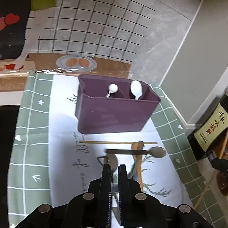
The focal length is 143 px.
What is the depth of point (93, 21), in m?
0.282
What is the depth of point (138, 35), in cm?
33.9
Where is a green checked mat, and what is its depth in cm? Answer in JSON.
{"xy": [31, 135], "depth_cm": 27.1}
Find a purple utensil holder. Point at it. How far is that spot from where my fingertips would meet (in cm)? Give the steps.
Where the fingertips would meet: at (113, 167), depth: about 13.1 cm
Purple utensil holder: at (113, 114), depth: about 30.5 cm
Ahead = object depth - fingertip depth = 30.5 - 13.1 = 17.4 cm
Right of the fingertips: about -0.1 cm
Down from the fingertips: about -6.7 cm
Total distance = sqrt(ahead^2 + right^2 + down^2) = sqrt(17.4^2 + (-0.1)^2 + (-6.7)^2) = 18.6 cm
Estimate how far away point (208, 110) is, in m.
0.371
